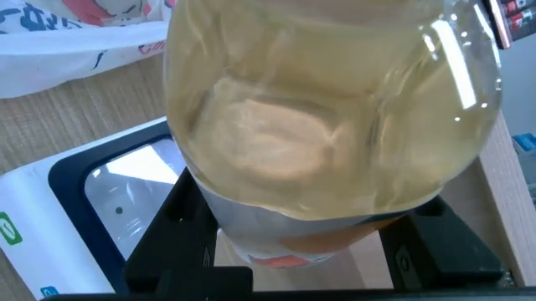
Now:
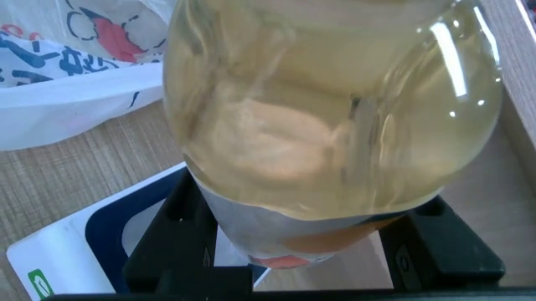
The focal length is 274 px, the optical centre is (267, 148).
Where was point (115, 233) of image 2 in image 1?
[79, 182]
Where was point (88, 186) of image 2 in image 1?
[52, 143]
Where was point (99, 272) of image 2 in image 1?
[62, 217]
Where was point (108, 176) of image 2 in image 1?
[73, 136]
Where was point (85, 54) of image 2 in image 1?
[48, 13]
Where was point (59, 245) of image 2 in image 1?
[23, 191]
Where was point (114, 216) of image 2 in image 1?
[77, 170]
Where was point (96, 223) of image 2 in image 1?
[59, 172]
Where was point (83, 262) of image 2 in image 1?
[46, 207]
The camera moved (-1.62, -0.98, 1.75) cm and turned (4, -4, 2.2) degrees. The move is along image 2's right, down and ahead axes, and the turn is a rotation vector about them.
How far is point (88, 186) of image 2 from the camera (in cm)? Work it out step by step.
In image 1: (52, 143)
Lens distortion: small
Corrected for the turn = (52, 143) rotated by (-4, 4, -2.2) degrees = (81, 169)
Disparity in y = 169 - 186 = -17 px
Pixels from centre = 169 - 148 = 21 px
Depth = (focal length · move down - pixels from centre · move ahead) / disparity = (274 · (-0.98) - 21 · 1.75) / (-17) = (-268.52 - 36.75) / (-17) = -305.27 / (-17) = 18.0 cm
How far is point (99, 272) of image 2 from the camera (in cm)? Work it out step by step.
In image 1: (62, 217)
Lens distortion: small
Corrected for the turn = (62, 217) rotated by (-4, 4, -2.2) degrees = (90, 241)
Disparity in y = 241 - 272 = -31 px
Pixels from centre = 241 - 148 = 93 px
Depth = (focal length · move down - pixels from centre · move ahead) / disparity = (274 · (-0.98) - 93 · 1.75) / (-31) = (-268.52 - 162.75) / (-31) = -431.27 / (-31) = 13.9 cm
